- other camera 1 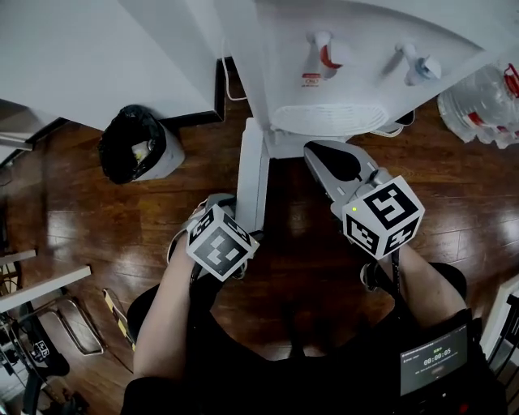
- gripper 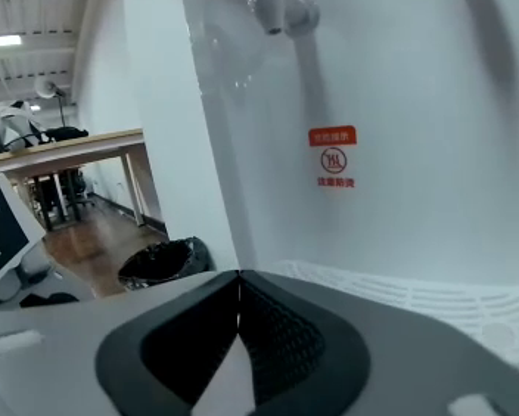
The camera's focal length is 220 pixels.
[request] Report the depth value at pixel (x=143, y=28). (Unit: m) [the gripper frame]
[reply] 0.508m
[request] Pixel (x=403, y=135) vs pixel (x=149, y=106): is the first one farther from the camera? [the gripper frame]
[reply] Nope
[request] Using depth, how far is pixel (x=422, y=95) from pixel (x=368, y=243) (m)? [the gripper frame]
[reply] 0.100m
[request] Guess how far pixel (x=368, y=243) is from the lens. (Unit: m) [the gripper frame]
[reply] 0.149m
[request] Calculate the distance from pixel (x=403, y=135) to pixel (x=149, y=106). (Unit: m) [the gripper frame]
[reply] 0.723m
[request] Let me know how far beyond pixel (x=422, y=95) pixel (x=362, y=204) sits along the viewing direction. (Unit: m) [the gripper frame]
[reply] 0.048m
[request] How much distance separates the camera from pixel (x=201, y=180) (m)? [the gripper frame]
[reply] 0.524m
